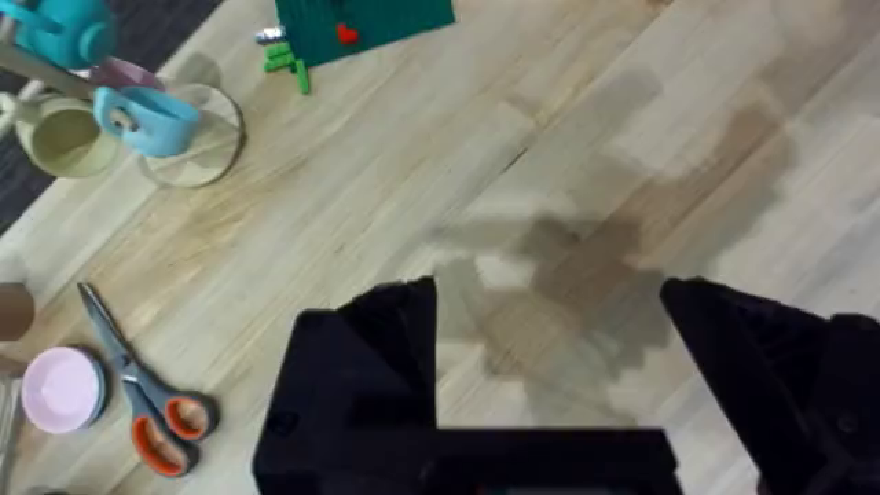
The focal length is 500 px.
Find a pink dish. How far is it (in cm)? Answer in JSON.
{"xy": [62, 384], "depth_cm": 47.3}
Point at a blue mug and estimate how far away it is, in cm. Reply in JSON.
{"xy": [160, 135], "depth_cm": 37.0}
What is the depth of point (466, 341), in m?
0.431
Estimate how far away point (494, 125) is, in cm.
44.3
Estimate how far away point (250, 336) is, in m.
0.461
